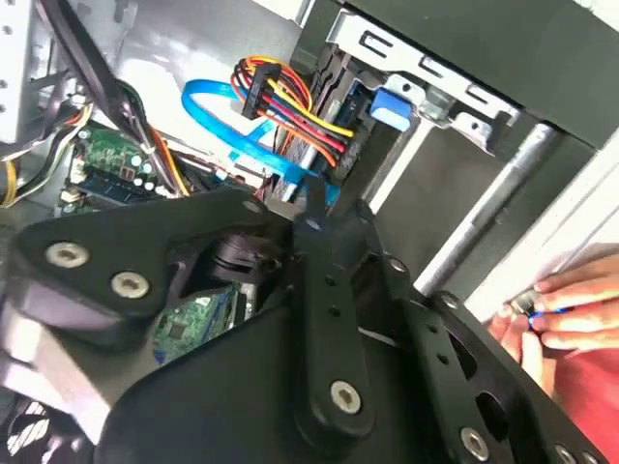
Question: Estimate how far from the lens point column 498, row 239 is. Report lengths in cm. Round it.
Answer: 18

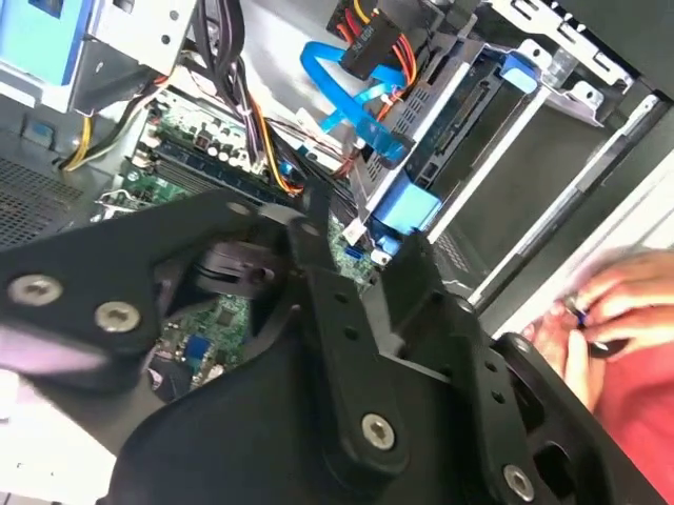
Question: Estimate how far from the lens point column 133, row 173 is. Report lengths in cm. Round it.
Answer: 34

